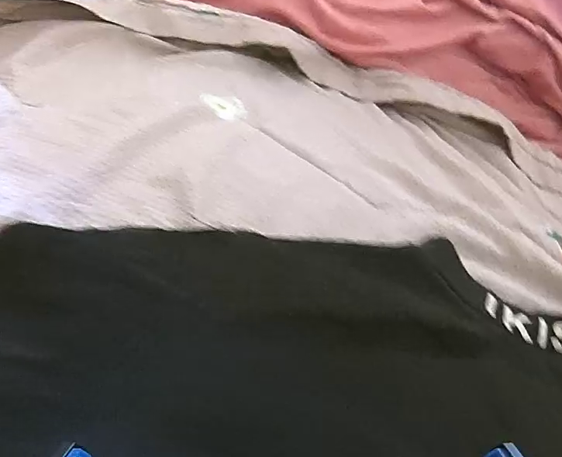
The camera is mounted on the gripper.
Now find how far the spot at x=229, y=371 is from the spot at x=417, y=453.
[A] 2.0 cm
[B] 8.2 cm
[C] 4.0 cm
B
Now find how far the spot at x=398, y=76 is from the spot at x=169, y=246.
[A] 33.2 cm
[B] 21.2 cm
A
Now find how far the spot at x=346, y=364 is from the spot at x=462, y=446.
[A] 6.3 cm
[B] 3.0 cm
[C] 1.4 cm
A
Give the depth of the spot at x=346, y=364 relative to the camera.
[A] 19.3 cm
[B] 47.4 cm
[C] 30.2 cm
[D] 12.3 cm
A
